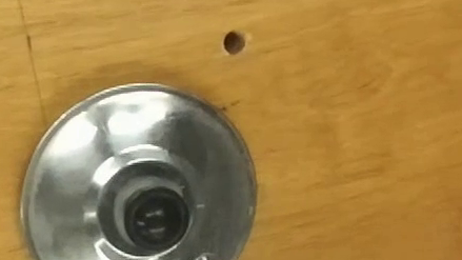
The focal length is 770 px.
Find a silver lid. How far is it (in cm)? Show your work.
Position in the image: (142, 179)
Opposite edges: (36, 149), (239, 251)
Apparent span = √((239 - 36)² + (251 - 149)²) = 227 px
Actual span ≈ 9.6 cm
Depth = focal length · actual span / apparent span = 770 · 9.6 / 227 = 32.6 cm
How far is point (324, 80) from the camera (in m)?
0.32
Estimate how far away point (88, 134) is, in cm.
29.8
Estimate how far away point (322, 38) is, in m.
0.32
